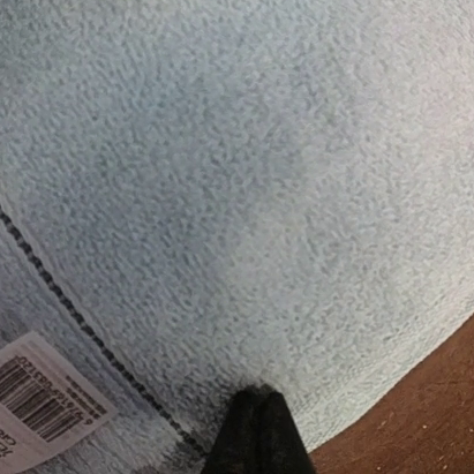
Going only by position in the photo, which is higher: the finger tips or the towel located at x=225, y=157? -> the towel located at x=225, y=157
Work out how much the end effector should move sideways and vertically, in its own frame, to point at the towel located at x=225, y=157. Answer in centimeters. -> left: 0.8 centimetres, then up: 6.2 centimetres
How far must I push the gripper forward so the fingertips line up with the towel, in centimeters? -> 2.0 centimetres
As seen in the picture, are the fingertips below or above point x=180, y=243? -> below
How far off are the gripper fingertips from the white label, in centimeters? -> 6.1 centimetres
